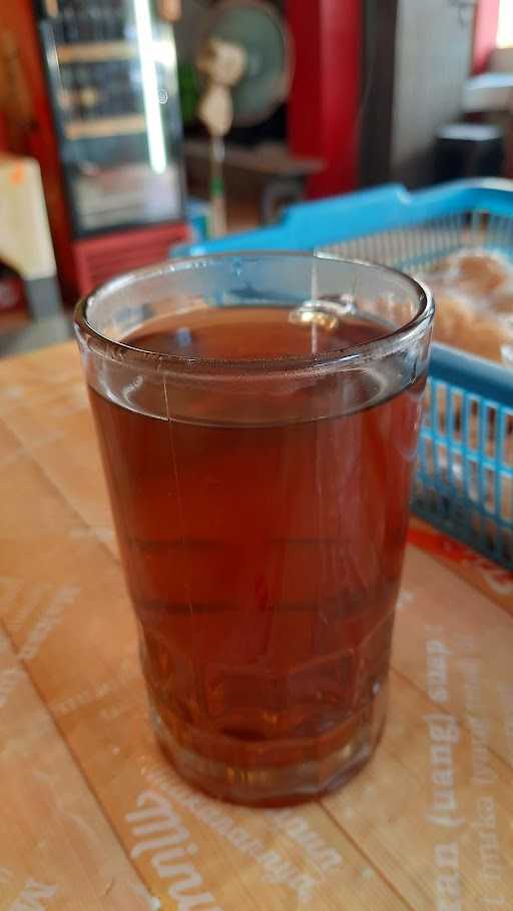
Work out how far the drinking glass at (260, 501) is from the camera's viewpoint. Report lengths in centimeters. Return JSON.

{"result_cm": 26.5}

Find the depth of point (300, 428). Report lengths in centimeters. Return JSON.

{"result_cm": 26.0}

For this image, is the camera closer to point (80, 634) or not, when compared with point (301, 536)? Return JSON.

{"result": false}

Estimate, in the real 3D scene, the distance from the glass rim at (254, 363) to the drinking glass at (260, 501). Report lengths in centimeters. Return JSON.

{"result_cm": 3.5}

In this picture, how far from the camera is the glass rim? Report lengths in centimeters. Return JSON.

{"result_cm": 24.8}

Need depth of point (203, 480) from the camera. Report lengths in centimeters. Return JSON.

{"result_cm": 26.5}

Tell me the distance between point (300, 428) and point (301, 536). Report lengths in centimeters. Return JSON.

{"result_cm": 2.8}

